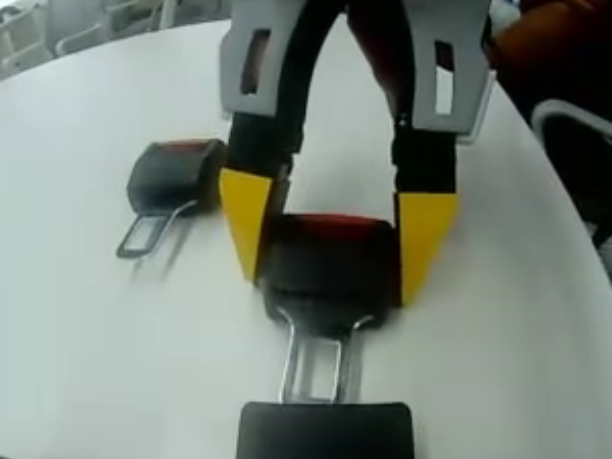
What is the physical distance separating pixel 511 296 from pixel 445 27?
0.388ft

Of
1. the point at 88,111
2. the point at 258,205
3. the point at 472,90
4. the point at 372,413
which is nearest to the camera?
the point at 372,413

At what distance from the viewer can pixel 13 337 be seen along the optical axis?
175mm

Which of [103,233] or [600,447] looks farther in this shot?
[103,233]

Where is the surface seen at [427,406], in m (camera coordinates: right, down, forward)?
(0.044, 0.062, 0.142)

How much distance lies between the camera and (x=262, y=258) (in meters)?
0.18

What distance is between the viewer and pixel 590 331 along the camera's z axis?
0.537 feet

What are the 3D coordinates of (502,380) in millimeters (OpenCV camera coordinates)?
(77, 55, 148)

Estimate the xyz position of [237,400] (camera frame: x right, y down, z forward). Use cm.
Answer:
(-2.5, 6.1, 14.7)

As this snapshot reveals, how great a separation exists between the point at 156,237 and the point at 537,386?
0.19m

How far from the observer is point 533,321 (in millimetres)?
169

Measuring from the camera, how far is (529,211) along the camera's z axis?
22.6cm

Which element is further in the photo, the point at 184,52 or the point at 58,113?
the point at 184,52

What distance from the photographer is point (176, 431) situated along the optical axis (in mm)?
138

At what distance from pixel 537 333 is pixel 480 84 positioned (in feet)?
0.34

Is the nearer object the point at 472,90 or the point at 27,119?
the point at 472,90

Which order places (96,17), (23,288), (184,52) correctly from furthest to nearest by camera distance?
(96,17) > (184,52) > (23,288)

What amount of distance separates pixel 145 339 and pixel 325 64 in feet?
1.05

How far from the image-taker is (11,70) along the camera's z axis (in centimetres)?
196.4

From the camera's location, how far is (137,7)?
200.0cm

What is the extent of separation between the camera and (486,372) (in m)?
0.15

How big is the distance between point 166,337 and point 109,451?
0.175 ft

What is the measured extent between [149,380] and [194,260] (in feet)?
0.22
